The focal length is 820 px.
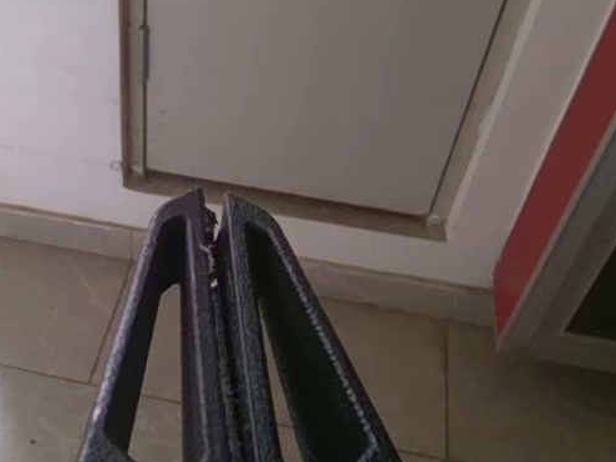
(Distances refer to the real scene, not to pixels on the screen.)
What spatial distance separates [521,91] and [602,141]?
0.611ft

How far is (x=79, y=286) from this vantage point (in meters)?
1.48

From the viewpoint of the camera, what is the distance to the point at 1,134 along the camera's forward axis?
53.65 inches

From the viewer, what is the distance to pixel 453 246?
1.45 metres

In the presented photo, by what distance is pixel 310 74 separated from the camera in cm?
127.1

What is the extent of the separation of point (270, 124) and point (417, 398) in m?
0.52

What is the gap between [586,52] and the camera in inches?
46.27

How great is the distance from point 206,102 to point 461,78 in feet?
1.26

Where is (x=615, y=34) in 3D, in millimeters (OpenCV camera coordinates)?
(367, -241, 1103)

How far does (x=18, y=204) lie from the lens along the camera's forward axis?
1.48m

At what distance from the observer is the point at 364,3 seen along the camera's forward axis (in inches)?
46.68

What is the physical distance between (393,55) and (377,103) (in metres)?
0.09

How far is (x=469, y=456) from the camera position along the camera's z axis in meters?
1.37

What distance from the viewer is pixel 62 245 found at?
1525 mm

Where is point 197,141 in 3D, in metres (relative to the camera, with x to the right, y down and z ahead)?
(-0.189, -0.153, 1.378)

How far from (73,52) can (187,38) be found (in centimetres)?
18.0

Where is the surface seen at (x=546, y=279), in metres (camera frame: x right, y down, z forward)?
(0.320, 0.067, 1.218)

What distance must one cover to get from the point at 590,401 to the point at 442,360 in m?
0.24
